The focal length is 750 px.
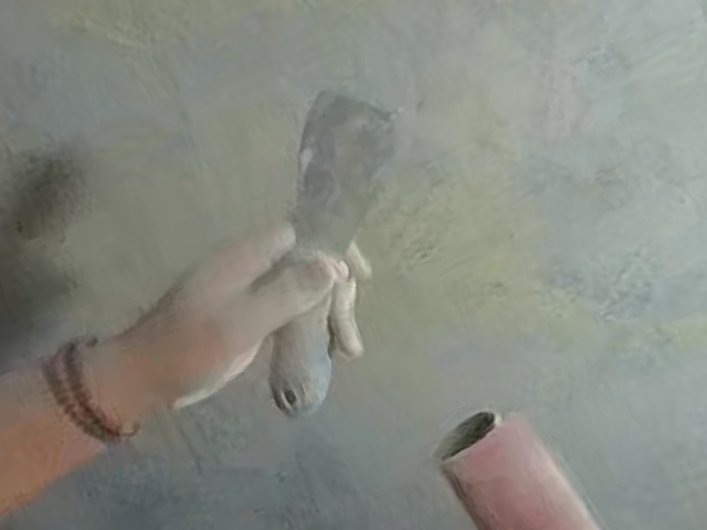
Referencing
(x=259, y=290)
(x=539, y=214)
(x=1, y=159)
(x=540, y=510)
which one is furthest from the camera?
(x=1, y=159)

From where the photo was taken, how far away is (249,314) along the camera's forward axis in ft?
1.205

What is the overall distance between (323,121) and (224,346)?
0.397 ft

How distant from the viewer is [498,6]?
366 millimetres

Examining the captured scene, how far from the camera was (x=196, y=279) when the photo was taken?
37.6 centimetres

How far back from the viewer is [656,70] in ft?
1.238

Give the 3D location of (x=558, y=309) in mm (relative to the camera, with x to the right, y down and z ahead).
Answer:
(147, 32, 537)

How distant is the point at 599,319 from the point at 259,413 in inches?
19.66

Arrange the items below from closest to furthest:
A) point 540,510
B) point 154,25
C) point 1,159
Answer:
1. point 540,510
2. point 154,25
3. point 1,159

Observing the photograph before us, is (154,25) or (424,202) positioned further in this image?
(424,202)

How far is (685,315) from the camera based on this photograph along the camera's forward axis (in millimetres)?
511

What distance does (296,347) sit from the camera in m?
0.410

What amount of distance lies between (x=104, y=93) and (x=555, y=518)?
361 millimetres

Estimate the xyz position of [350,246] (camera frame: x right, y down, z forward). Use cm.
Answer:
(-0.2, -0.9, 37.6)

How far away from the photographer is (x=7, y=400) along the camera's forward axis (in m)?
0.392

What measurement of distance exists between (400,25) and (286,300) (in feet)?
0.503

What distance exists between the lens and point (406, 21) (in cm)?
38.3

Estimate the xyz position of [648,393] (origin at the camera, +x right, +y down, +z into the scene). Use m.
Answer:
(0.236, 0.103, 0.598)

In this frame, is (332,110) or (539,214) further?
(539,214)

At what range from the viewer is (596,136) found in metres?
0.416

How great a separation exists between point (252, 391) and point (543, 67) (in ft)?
2.033

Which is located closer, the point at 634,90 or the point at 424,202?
the point at 634,90

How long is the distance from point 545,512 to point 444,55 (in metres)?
0.233
